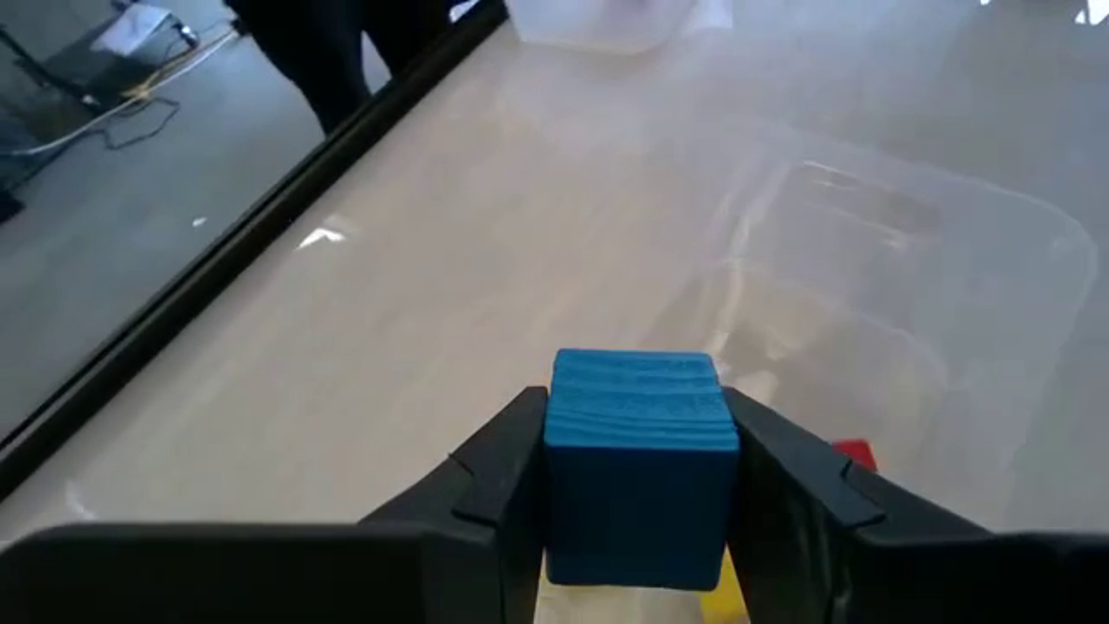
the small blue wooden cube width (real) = 1.1 inches
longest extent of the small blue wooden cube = 1.5 inches
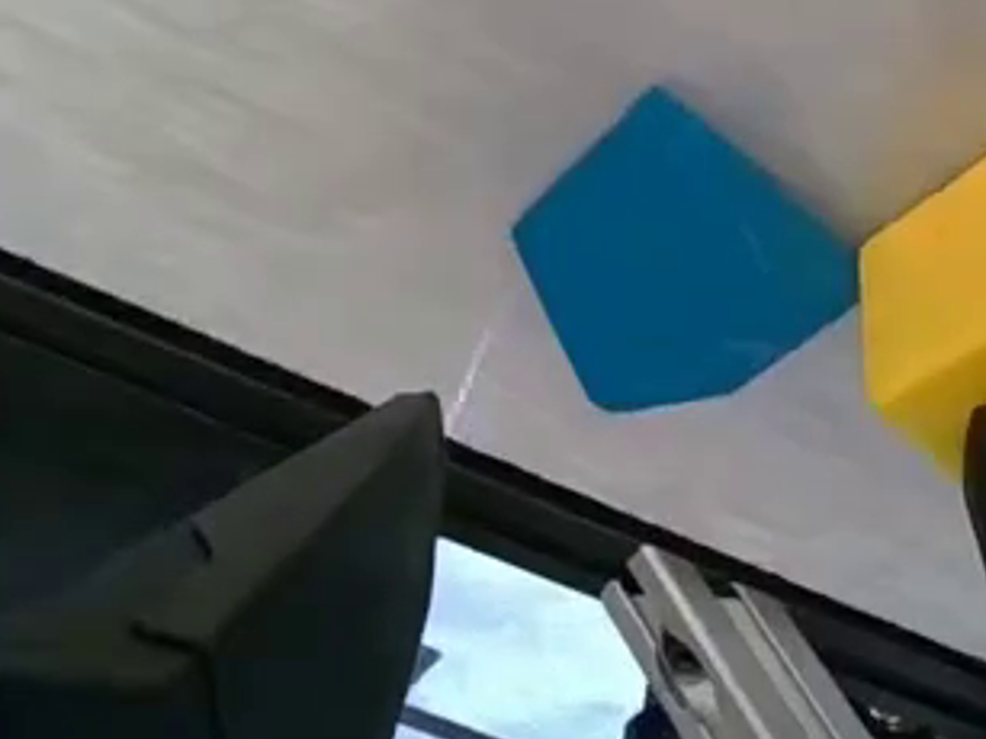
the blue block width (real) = 1.4 inches
